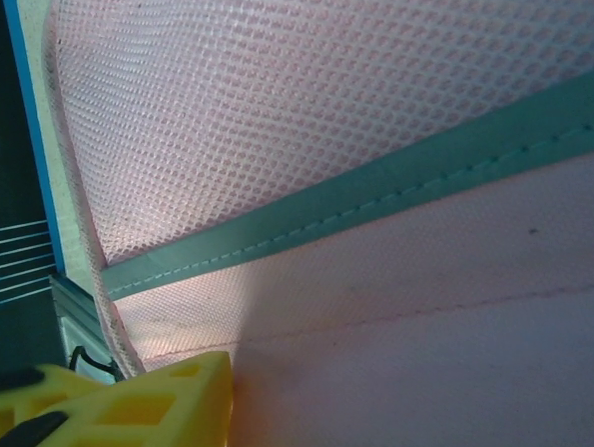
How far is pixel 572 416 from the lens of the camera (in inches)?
2.33

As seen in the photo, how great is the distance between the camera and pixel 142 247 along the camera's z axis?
0.106m

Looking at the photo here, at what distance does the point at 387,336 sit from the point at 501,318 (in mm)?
22

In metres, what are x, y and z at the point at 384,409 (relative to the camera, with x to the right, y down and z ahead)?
(0.018, 0.038, 0.079)

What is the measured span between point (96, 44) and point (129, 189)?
40mm

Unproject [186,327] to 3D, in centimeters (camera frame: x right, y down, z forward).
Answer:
(-2.9, 2.7, 10.2)

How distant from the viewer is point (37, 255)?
0.612m

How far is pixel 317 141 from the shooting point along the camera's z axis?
0.253 ft

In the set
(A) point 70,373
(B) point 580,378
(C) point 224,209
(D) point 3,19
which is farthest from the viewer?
(D) point 3,19

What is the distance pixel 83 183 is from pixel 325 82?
0.083 metres

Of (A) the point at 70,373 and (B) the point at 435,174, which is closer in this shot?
(B) the point at 435,174

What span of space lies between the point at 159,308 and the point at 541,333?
0.089m

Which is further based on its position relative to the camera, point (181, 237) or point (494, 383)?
point (181, 237)

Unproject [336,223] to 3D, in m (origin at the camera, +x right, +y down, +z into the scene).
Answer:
(0.008, 0.000, 0.076)

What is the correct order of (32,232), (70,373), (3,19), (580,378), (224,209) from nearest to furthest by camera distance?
(580,378) → (224,209) → (70,373) → (3,19) → (32,232)

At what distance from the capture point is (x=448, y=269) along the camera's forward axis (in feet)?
0.225

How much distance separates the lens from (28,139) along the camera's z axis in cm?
57.2

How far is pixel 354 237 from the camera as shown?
0.246 feet

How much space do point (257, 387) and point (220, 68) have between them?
74 mm

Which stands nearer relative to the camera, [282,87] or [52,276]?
[282,87]

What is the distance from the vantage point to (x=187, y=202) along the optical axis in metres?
0.096

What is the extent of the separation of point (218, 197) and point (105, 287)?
0.165 feet

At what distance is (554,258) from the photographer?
6.1 cm
